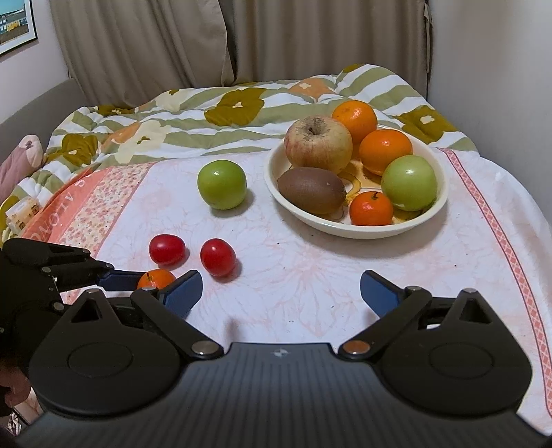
Poking the green apple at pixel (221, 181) so it drifts toward the kiwi: left or right side, as the camera sees it?
Left.
To put the red cherry tomato at pixel (217, 255) on the opposite side of the kiwi in the camera's view, should it be moved right or left?
Right.
